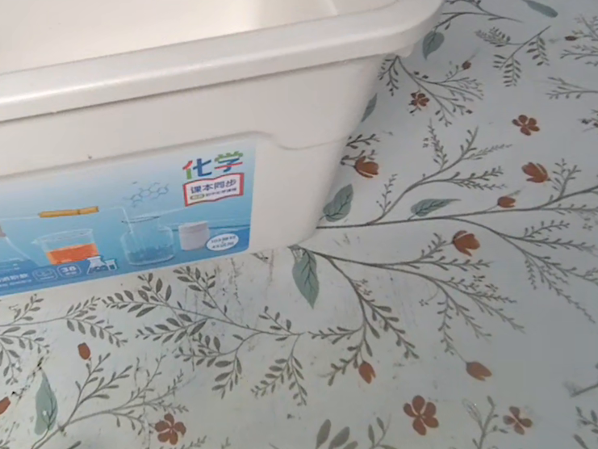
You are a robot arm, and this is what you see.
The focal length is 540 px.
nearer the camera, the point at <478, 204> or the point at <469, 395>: The point at <469, 395>.
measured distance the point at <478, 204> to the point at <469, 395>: 12 cm.
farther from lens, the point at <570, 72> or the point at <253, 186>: The point at <570, 72>.
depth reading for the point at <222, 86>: 19 cm.
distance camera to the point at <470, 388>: 31 cm.
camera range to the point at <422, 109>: 41 cm.
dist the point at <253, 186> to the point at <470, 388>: 15 cm.
